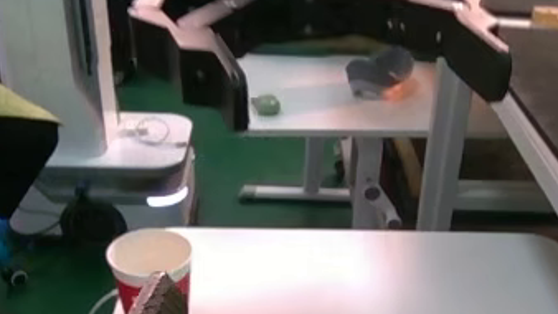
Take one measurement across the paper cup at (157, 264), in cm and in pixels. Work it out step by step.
Real span ≈ 7.7 cm
Edge pixels: (114, 275), (191, 256)
Apparent span = √((191 − 114)² + (275 − 256)²) = 79 px
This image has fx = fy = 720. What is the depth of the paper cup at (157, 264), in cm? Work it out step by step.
Depth = focal length × real span / apparent span = 720 × 7.7 / 79 = 70.2 cm
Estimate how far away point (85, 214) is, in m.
2.250
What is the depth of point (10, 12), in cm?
197.1
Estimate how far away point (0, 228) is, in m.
1.960
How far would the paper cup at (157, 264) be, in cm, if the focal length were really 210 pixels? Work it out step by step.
Depth = focal length × real span / apparent span = 210 × 7.7 / 79 = 20.5 cm
